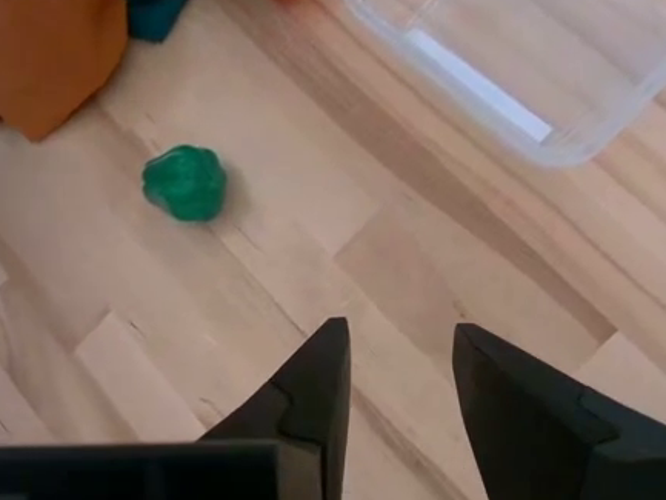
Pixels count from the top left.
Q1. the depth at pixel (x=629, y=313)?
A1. 28.6 centimetres

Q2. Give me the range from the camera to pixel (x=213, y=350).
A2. 34.0 centimetres

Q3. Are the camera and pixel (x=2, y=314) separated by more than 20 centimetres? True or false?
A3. true

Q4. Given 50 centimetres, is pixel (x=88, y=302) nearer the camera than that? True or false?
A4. true

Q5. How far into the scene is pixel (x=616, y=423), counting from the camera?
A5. 6.3 centimetres

